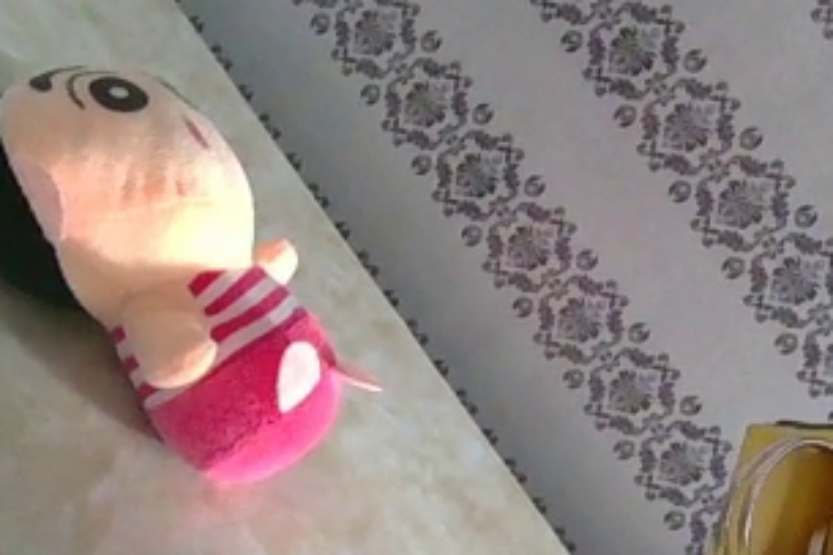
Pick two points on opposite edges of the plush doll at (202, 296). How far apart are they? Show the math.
Physical size ≈ 17.3 cm
Edge pixels: (0, 96), (332, 424)
Size in the image = √((332 − 0)² + (424 − 96)²) = 467 px
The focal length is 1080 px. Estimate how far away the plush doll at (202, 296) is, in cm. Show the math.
Depth = focal length × physical size ÷ size in the image = 1080 × 17.3 ÷ 467 = 40.0 cm
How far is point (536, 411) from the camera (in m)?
0.747
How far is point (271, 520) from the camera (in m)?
0.466
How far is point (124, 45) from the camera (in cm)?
59.5
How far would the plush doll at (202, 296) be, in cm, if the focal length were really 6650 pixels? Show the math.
Depth = focal length × physical size ÷ size in the image = 6650 × 17.3 ÷ 467 = 246.3 cm
